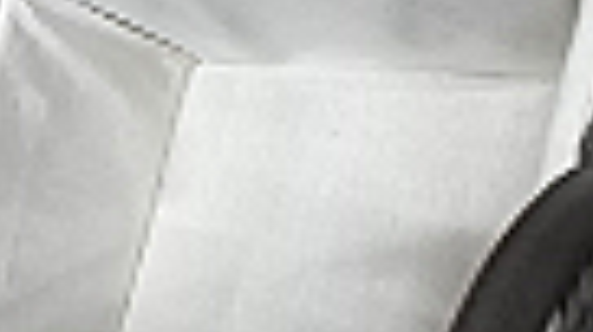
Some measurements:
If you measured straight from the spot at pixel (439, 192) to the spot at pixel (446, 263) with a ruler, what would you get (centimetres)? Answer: About 3.8 cm apart.
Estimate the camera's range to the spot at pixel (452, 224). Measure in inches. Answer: I'd say 11.8 in.
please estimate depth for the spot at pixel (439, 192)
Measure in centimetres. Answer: Around 30.6 cm.
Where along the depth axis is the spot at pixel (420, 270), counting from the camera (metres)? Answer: Its depth is about 0.307 m.
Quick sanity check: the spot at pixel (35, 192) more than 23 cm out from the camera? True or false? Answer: true
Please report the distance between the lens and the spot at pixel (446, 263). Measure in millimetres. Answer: Somewhere near 298 mm.
